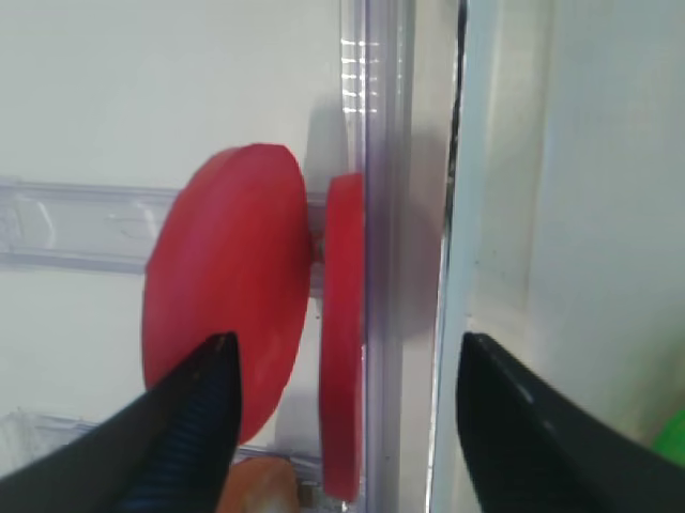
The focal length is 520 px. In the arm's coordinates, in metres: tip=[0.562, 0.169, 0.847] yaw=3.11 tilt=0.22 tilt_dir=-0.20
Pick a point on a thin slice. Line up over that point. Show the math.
Thin slice: pixel (343, 322)
Going straight down, the gripper lands at: (348, 353)
Error right in the picture ~ 0.002 m
Error up in the picture ~ 0.015 m
Picture right, in the arm's axes = (cos(yaw), sin(yaw)) = (cos(3.11), sin(3.11)) = (-1.000, 0.032)
Picture up, in the arm's axes = (-sin(yaw), cos(yaw)) = (-0.032, -1.000)
Move = error right * picture right + error up * picture up = 0.002 * (-1.000, 0.032) + 0.015 * (-0.032, -1.000) = (-0.002, -0.015) m
Target = tip + move = (0.562, 0.169) + (-0.002, -0.015) = (0.560, 0.154) m
Length of the move = sqrt((-0.002)**2 + (-0.015)**2) = 0.015 m
Already lined up (within 0.02 m)? 0.015 < 0.02, so yes
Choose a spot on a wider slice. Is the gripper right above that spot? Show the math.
Wider slice: pixel (230, 290)
Going straight down, the gripper lands at: (348, 353)
Error right in the picture ~ -0.026 m
Error up in the picture ~ 0.016 m
Picture right, in the arm's axes = (cos(yaw), sin(yaw)) = (cos(3.11), sin(3.11)) = (-1.000, 0.032)
Picture up, in the arm's axes = (-sin(yaw), cos(yaw)) = (-0.032, -1.000)
Move = error right * picture right + error up * picture up = -0.026 * (-1.000, 0.032) + 0.016 * (-0.032, -1.000) = (0.025, -0.017) m
Target = tip + move = (0.562, 0.169) + (0.025, -0.017) = (0.587, 0.152) m
Length of the move = sqrt(0.025**2 + (-0.017)**2) = 0.030 m
Lined up (within 0.02 m)? 0.030 >= 0.02, so no
